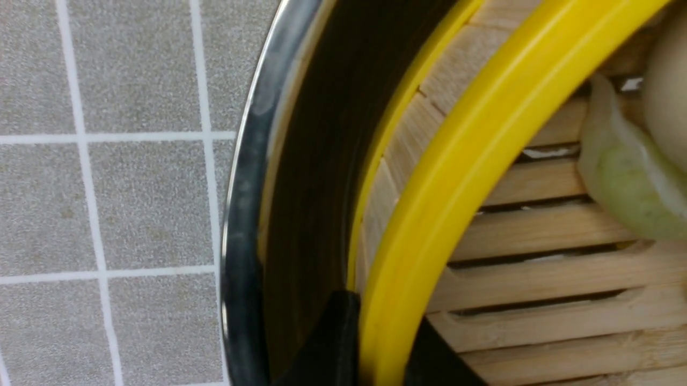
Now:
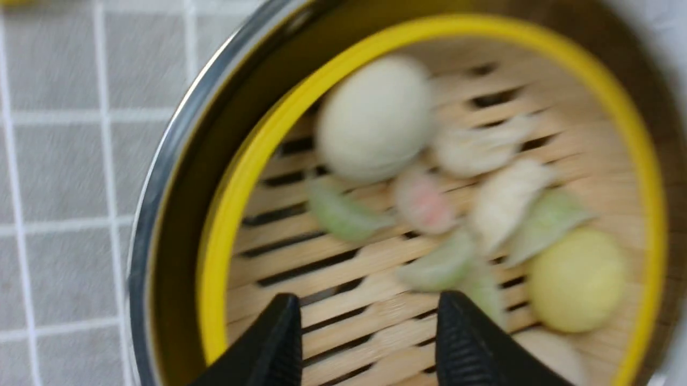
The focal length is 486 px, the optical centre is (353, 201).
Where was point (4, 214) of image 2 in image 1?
[59, 114]
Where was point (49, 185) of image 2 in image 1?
[118, 75]
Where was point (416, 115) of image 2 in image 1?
out of view
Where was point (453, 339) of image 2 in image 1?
on the gripper
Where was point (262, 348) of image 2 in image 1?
on the gripper
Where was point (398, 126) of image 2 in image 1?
out of view
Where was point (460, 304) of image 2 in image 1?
on the gripper
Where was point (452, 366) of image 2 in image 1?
on the gripper
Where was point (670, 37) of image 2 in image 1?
out of view
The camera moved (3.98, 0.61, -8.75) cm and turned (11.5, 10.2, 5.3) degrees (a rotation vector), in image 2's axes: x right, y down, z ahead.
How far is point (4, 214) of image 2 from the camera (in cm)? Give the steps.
In image 1: (59, 114)
Lens distortion: small
Without the rotation = (59, 114) rotated by (-11.5, -10.2, -5.3) degrees = (-74, 243)
Disparity in x = -74 - 4 = -78 px
Pixels from centre = -74 - 353 = -427 px
Depth = (focal length * move right - pixels from centre * move ahead) / disparity = (486 * 3.98 - (-427) * (-8.75)) / (-78) = (1934.28 - 3736.25) / (-78) = -1801.97 / (-78) = 23.1 cm
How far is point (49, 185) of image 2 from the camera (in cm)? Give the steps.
In image 1: (118, 75)
Lens distortion: small
Without the rotation = (118, 75) rotated by (-11.5, -10.2, -5.3) degrees = (1, 195)
Disparity in x = 1 - 49 = -48 px
Pixels from centre = 1 - 353 = -352 px
Depth = (focal length * move right - pixels from centre * move ahead) / disparity = (486 * 3.98 - (-352) * (-8.75)) / (-48) = (1934.28 - 3080) / (-48) = -1145.72 / (-48) = 23.9 cm
